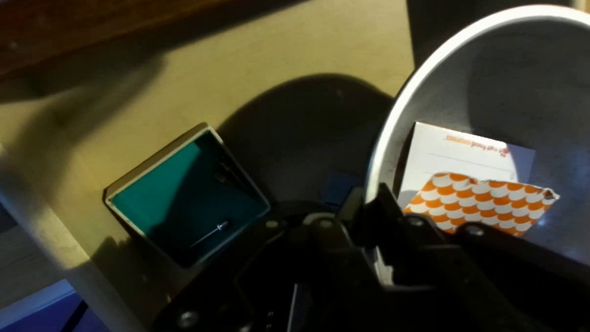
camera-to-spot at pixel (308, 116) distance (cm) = 24
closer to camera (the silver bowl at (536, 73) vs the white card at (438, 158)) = silver bowl
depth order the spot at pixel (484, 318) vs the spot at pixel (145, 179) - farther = spot at pixel (145, 179)
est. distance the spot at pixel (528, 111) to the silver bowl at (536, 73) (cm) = 3
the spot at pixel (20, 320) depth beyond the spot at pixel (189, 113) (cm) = 88
